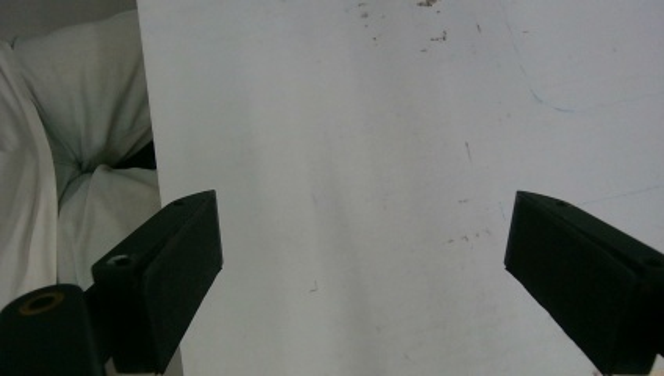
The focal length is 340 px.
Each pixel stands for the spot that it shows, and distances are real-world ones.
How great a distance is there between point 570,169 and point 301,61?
22.6cm

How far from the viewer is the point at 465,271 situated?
24.6 centimetres

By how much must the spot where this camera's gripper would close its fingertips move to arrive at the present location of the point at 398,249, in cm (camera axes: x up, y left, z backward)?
(-3.9, -4.0, -13.6)

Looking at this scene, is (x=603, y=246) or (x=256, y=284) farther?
(x=256, y=284)

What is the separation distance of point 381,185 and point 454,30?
145 millimetres

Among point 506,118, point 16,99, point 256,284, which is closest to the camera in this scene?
point 256,284

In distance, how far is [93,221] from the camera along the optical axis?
14.32 inches

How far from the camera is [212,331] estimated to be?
0.24 meters

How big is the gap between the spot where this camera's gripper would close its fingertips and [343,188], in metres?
0.14

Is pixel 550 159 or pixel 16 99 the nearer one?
pixel 550 159

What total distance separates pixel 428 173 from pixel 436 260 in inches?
2.57

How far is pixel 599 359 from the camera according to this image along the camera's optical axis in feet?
0.22

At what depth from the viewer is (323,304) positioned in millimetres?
241

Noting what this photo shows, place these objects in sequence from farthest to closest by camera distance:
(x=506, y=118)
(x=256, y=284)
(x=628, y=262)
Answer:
(x=506, y=118)
(x=256, y=284)
(x=628, y=262)

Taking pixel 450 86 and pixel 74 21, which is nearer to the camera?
pixel 450 86

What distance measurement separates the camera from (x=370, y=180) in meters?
0.26

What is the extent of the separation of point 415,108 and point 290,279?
6.35 inches

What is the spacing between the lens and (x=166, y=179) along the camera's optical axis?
10.09 inches

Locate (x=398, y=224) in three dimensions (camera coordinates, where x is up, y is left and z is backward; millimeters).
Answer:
(-27, -50, -252)

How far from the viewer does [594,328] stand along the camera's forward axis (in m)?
0.07

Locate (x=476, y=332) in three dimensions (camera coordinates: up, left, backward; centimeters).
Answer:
(-10.2, -10.2, -23.9)

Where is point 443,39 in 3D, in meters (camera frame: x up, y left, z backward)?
(0.121, -0.092, -0.278)

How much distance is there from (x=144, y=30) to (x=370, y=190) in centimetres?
22.6

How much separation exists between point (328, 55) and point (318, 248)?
153mm

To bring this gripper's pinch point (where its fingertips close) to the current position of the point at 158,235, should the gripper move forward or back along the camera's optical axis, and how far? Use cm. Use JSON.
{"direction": "back", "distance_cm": 4.2}

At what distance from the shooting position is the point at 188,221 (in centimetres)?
7.7

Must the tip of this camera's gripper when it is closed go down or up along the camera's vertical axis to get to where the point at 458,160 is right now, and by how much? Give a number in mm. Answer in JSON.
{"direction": "up", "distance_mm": 27}
